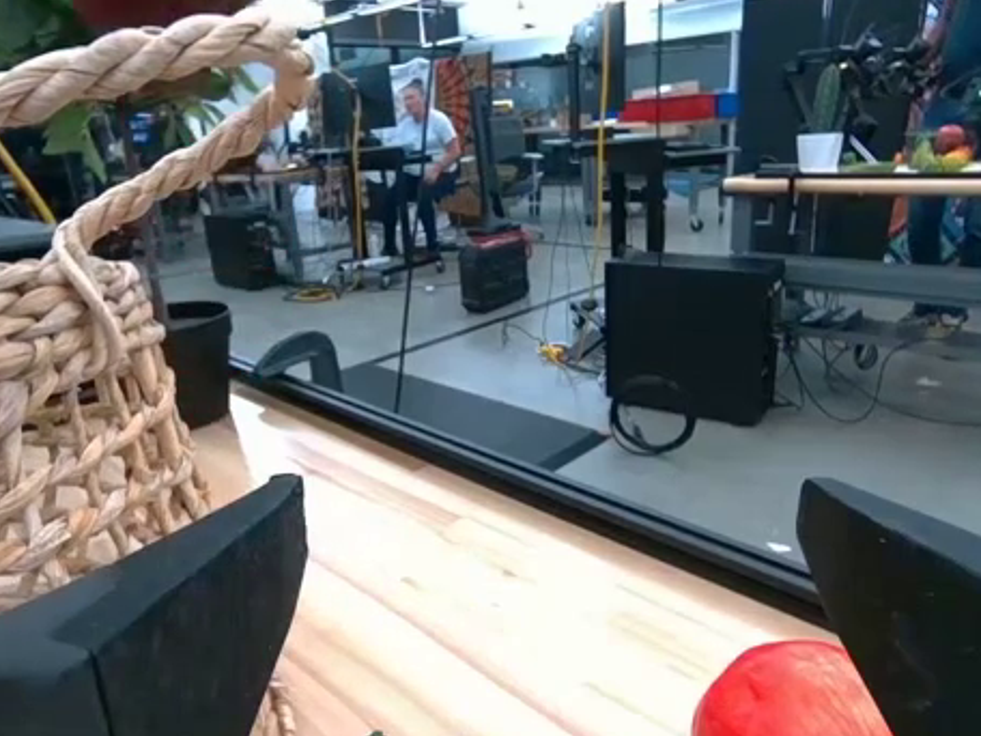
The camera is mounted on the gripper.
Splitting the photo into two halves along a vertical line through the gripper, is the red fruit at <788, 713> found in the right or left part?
right
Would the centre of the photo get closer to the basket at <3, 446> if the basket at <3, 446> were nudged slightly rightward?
yes
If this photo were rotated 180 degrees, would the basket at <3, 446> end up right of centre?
yes
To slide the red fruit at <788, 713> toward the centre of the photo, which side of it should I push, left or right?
right
